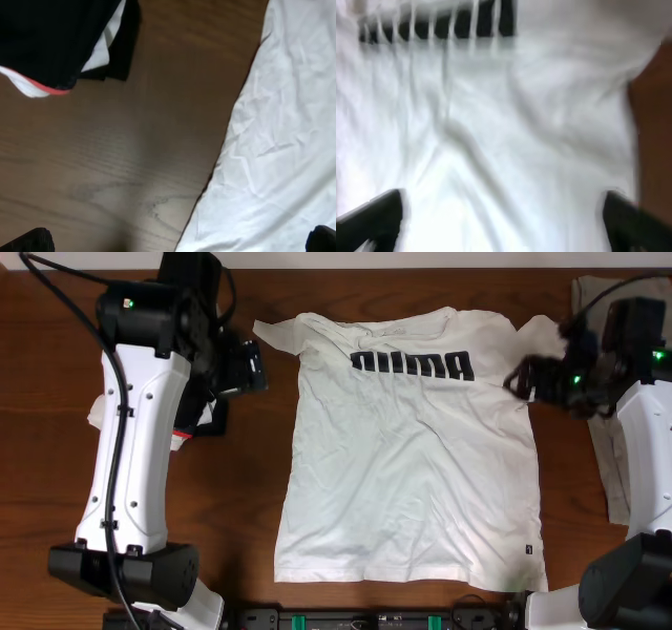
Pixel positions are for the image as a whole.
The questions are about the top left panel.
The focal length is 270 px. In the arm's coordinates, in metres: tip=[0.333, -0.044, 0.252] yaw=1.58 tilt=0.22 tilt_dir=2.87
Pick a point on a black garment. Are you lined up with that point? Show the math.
Black garment: at (20, 36)
Where the gripper would land: (166, 122)
Error right in the image ≈ -0.127 m
Error up in the image ≈ 0.089 m
Image right, in the arm's axes = (cos(yaw), sin(yaw)) = (cos(1.58), sin(1.58)) = (-0.009, 1.000)
Image up, in the arm's axes = (-sin(yaw), cos(yaw)) = (-1.000, -0.009)
Move = error right × image right + error up × image up = -0.127 × (-0.009, 1.000) + 0.089 × (-1.000, -0.009) = (-0.088, -0.128) m
Target = tip + move = (0.333, -0.044) + (-0.088, -0.128) = (0.245, -0.172) m
Distance to move = √((-0.088)² + (-0.128)²) = 0.155 m
Lined up (within 0.02 m)? 0.155 ≥ 0.02, so no
